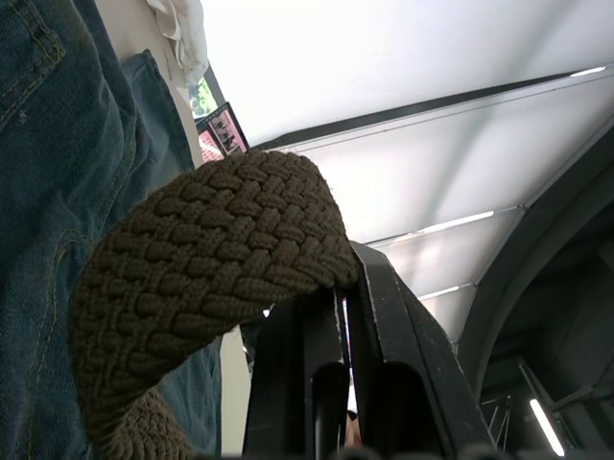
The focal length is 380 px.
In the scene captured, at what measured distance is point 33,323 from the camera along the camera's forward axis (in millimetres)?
160

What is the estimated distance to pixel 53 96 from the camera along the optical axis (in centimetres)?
19.0

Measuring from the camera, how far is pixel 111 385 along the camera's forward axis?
0.06 meters

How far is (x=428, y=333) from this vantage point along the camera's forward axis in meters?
0.07

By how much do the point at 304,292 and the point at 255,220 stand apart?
0.01 meters

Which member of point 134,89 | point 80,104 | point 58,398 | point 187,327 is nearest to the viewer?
point 187,327

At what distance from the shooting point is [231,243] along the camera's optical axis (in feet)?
0.21

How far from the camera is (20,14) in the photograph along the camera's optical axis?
164 millimetres

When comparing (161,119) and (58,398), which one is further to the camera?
(161,119)

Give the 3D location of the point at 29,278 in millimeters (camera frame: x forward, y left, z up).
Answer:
(165, 123, -21)

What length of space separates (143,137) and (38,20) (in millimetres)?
149

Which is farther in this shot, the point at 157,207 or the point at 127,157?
the point at 127,157

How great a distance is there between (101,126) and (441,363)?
0.799ft

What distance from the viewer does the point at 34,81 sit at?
0.18 m

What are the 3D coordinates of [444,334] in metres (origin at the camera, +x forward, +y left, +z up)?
(0.066, -0.024, -0.018)

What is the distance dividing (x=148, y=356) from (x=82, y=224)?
0.18 metres

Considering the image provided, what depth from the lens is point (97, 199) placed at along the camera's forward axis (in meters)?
0.23

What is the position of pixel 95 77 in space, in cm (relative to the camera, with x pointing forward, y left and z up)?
(21.8, 12.4, 8.9)

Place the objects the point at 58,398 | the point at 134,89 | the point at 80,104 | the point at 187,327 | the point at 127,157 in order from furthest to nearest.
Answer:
the point at 134,89 → the point at 127,157 → the point at 80,104 → the point at 58,398 → the point at 187,327

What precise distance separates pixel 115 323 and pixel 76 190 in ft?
0.60

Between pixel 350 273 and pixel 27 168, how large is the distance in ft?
0.59

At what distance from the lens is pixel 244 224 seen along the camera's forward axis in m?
0.07

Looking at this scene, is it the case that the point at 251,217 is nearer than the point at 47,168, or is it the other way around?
the point at 251,217
